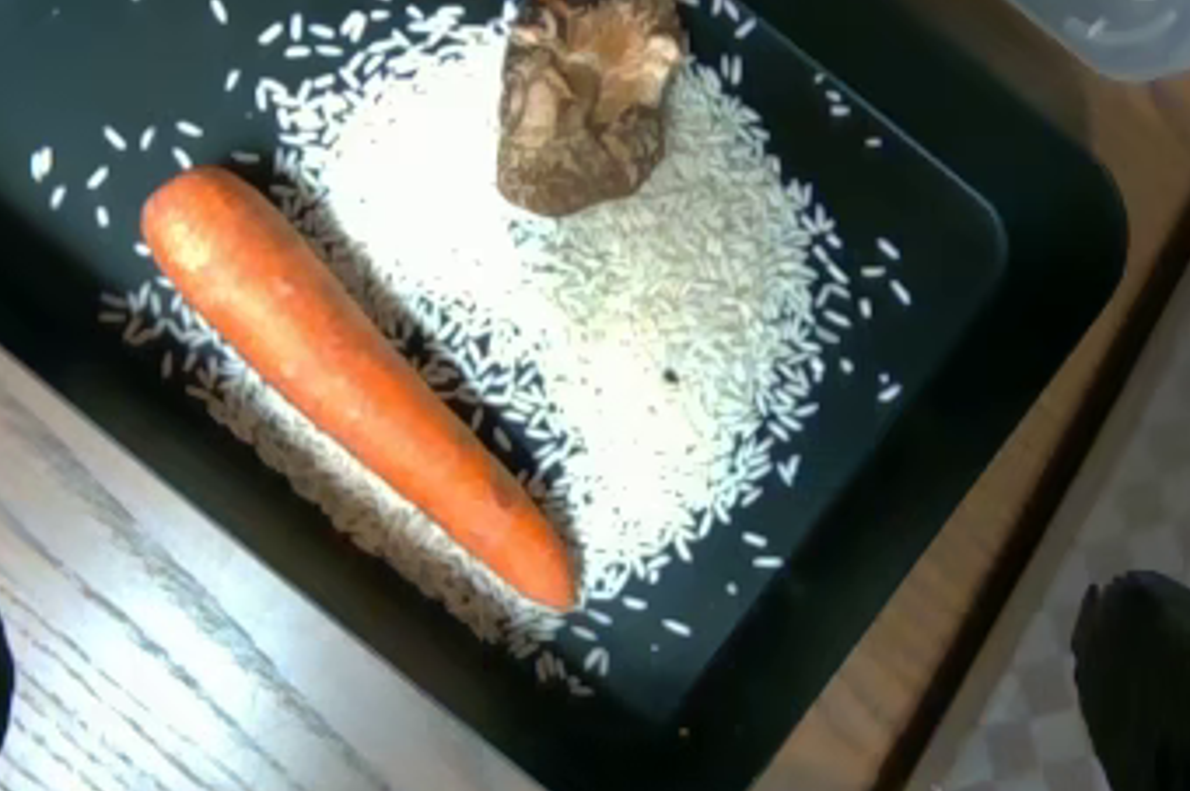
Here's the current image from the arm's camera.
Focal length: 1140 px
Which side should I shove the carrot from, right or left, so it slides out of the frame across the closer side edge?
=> right
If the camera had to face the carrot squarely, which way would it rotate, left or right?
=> left
